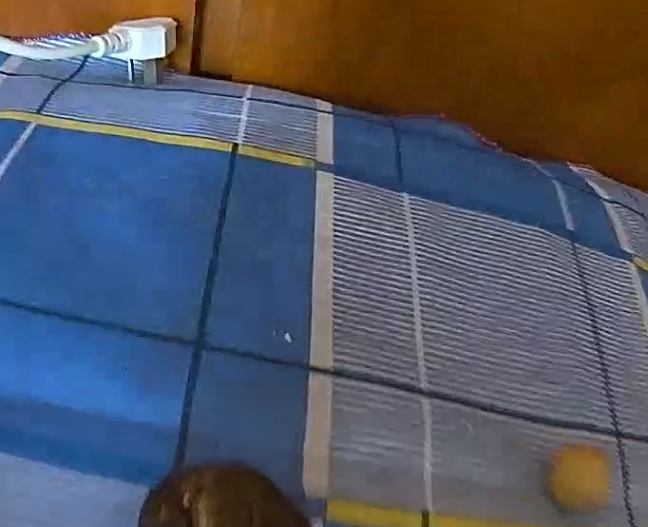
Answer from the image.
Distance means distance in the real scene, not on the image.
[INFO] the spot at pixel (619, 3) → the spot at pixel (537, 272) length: 173 millimeters.
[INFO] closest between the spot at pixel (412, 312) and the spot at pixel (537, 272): The spot at pixel (412, 312).
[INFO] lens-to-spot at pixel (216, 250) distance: 212 millimeters.
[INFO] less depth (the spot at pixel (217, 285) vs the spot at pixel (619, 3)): The spot at pixel (217, 285).
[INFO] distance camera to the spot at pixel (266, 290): 207 millimeters.
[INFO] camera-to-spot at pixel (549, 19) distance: 293 millimeters.
